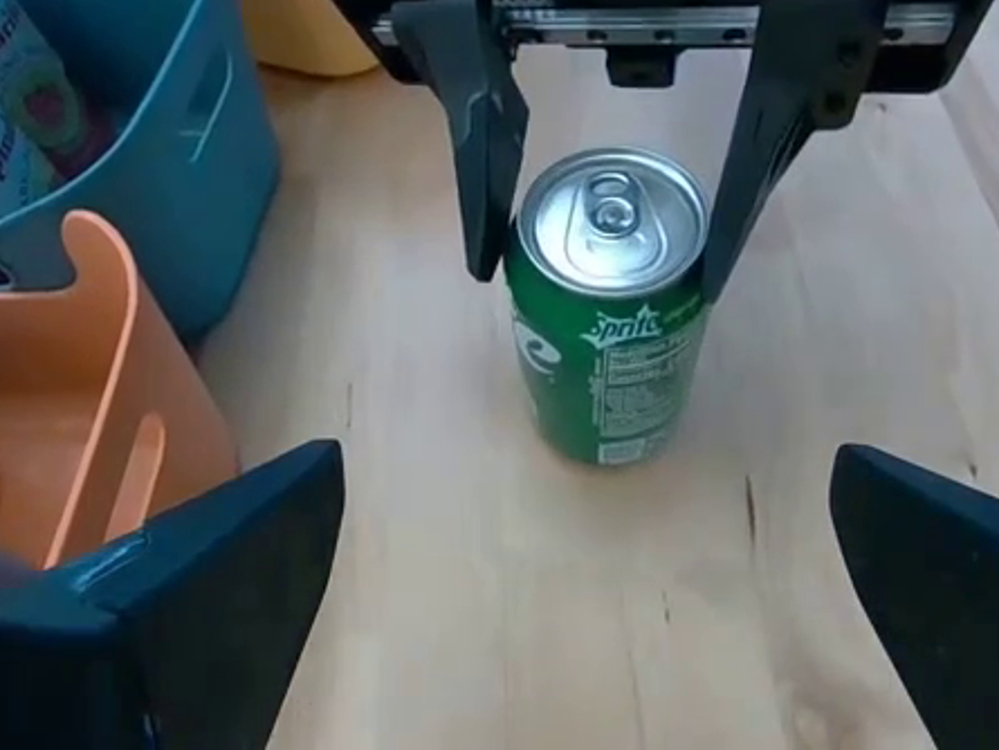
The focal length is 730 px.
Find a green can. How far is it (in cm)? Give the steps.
Location: (611, 225)
Edges: (511, 304), (704, 308)
Size in pixels = sqrt((704 - 511)**2 + (308 - 304)**2) = 193 px
True size ~ 5.7 cm
Distance from the camera = focal length * true size / size in pixels = 730 * 5.7 / 193 = 21.6 cm
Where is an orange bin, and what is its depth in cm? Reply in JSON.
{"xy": [48, 376], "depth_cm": 31.1}
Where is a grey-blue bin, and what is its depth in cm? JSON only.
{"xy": [126, 1], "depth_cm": 36.0}
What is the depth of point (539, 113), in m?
0.394
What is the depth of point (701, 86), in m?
0.392
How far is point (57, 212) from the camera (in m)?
0.237
